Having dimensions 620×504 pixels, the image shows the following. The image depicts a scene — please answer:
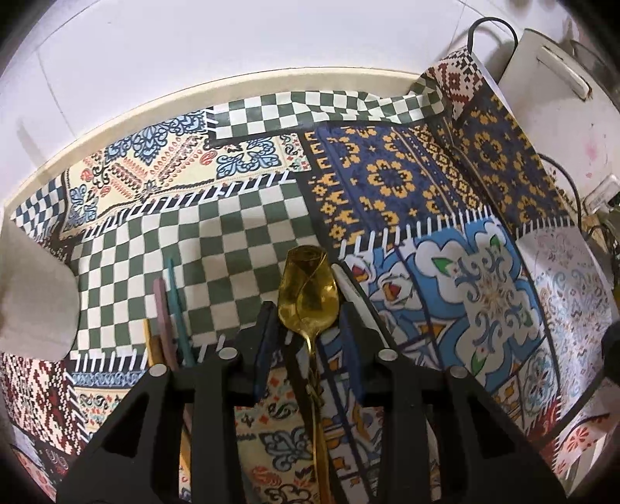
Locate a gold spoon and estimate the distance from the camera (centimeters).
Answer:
[309,286], 12.0 centimeters

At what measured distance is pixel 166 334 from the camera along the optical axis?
0.112 metres

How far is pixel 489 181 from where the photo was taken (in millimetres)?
185

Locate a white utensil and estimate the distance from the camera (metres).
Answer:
(356, 294), 0.130 metres

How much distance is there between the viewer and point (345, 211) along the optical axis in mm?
159

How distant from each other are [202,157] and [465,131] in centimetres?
24.2

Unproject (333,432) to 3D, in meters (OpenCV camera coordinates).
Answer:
(0.012, 0.098, 0.099)

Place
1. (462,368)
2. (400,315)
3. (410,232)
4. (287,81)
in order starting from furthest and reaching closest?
(287,81) → (410,232) → (400,315) → (462,368)

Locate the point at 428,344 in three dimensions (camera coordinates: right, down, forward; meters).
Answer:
(0.071, 0.057, 0.123)

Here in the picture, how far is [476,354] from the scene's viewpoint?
0.120 m

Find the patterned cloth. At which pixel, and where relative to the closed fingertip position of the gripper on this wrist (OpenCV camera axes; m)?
(247, 216), offset (-0.041, -0.057, 0.021)

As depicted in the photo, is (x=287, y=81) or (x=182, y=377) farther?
(x=287, y=81)

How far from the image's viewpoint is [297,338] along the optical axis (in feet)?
0.399

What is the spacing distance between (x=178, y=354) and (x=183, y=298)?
0.034m

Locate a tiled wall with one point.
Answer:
(233, 45)

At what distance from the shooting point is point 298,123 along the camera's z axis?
19.3 cm

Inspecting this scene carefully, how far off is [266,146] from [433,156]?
0.161 meters

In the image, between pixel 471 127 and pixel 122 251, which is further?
pixel 471 127

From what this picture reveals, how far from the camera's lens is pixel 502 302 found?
137 millimetres

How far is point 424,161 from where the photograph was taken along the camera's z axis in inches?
7.70

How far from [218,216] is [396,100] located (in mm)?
220
